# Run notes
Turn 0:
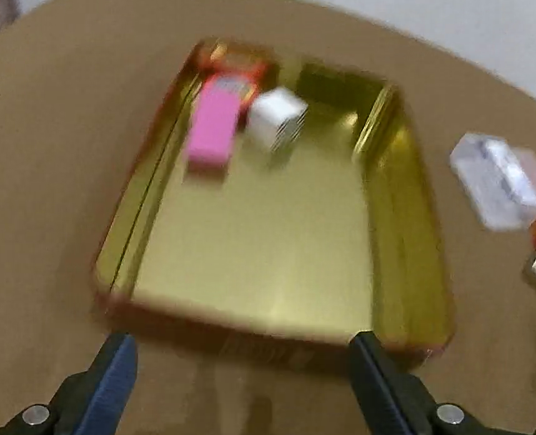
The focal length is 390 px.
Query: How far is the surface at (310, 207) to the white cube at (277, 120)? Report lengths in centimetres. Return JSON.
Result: {"value_cm": 6.9}
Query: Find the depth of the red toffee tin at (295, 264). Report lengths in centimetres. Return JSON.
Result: {"value_cm": 24.2}
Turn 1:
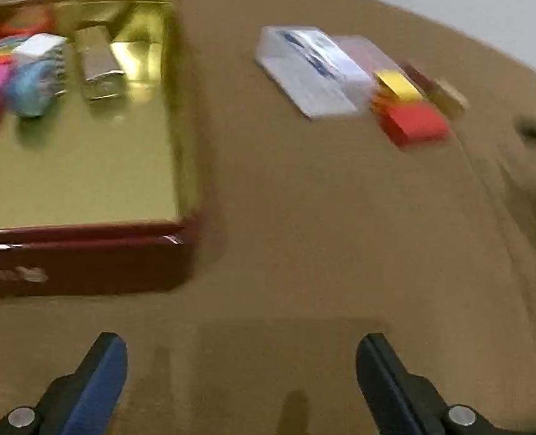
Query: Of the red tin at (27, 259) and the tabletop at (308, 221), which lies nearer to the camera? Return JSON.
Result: {"value": "red tin"}
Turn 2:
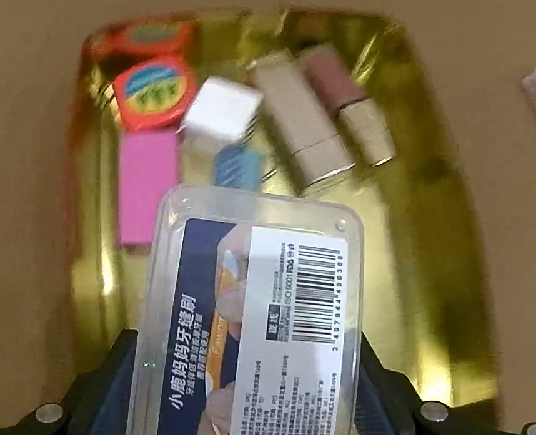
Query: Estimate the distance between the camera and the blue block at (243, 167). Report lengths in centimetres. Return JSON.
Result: {"value_cm": 17.9}
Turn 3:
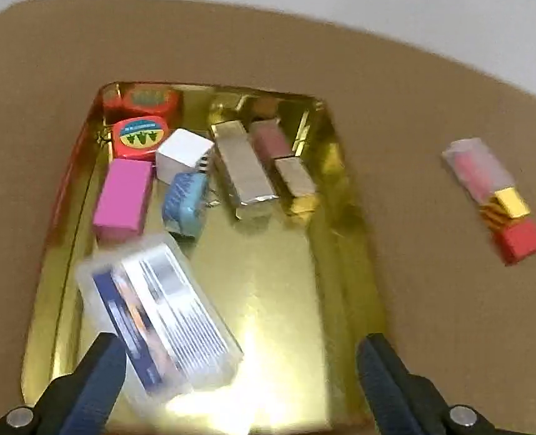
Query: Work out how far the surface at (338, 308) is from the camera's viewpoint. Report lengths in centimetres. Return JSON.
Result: {"value_cm": 24.5}
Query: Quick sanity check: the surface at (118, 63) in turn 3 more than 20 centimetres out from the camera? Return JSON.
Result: {"value": true}
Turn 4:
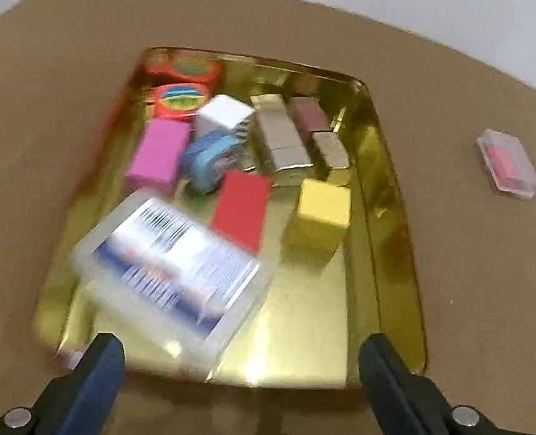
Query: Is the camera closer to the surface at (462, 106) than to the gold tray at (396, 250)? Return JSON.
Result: {"value": false}
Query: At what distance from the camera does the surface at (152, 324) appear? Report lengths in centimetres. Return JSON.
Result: {"value_cm": 16.7}
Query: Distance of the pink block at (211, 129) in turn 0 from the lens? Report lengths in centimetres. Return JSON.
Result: {"value_cm": 27.2}
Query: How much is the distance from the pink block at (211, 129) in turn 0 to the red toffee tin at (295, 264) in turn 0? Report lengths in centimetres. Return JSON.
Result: {"value_cm": 11.4}
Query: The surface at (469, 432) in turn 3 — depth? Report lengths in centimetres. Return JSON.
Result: {"value_cm": 6.6}
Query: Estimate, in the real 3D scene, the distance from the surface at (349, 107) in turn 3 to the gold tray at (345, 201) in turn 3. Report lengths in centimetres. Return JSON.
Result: {"value_cm": 16.0}
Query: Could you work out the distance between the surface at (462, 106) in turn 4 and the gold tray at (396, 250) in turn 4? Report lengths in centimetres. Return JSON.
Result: {"value_cm": 29.0}
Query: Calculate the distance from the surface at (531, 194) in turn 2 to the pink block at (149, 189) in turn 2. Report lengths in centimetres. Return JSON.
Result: {"value_cm": 25.6}
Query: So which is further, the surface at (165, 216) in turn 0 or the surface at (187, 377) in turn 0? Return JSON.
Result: {"value": "surface at (165, 216) in turn 0"}
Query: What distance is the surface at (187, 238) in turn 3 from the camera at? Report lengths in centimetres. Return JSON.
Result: {"value_cm": 25.7}
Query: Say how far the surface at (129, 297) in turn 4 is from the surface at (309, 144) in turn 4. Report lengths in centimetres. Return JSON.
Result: {"value_cm": 18.3}
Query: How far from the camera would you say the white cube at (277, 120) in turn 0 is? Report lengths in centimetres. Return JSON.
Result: {"value_cm": 27.7}
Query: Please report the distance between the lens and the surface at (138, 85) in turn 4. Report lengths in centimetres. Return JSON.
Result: {"value_cm": 27.8}
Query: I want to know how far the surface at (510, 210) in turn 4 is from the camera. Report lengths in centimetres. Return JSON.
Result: {"value_cm": 31.9}
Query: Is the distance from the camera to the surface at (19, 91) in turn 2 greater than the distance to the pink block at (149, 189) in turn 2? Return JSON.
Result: {"value": true}
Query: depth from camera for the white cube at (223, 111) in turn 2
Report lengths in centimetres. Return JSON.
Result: {"value_cm": 18.5}
